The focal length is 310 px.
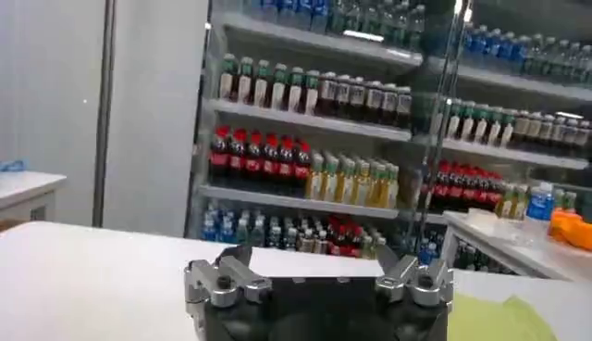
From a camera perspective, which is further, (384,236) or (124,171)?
(124,171)

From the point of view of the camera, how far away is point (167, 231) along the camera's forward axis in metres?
1.83

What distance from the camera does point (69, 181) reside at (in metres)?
1.73

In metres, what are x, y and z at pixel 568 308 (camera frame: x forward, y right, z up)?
(0.575, 0.513, -0.252)

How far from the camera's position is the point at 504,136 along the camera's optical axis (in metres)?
1.46

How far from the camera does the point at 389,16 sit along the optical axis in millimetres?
1333

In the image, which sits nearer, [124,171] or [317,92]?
[317,92]

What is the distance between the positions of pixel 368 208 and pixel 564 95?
1.15 metres

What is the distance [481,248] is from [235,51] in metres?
1.38

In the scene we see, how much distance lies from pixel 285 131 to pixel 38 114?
4.462 feet

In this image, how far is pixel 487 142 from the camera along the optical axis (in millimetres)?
1471

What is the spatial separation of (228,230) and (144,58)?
42.98 inches

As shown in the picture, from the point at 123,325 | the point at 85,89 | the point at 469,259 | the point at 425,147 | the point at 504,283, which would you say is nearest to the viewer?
the point at 123,325

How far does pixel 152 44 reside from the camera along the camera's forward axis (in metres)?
1.66

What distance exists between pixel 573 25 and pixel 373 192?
1.39 m

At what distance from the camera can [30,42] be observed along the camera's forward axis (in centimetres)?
159.7

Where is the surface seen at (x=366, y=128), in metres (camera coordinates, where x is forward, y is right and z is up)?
(1.303, 0.297, 0.196)

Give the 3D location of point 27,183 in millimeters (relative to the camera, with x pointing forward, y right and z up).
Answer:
(770, -686, -22)

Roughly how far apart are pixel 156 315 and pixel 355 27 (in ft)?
4.34

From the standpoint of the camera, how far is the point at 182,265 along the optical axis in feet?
1.65

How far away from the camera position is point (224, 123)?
1558 mm

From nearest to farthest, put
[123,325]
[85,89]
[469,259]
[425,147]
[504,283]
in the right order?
1. [123,325]
2. [504,283]
3. [425,147]
4. [469,259]
5. [85,89]

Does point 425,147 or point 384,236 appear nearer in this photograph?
point 425,147
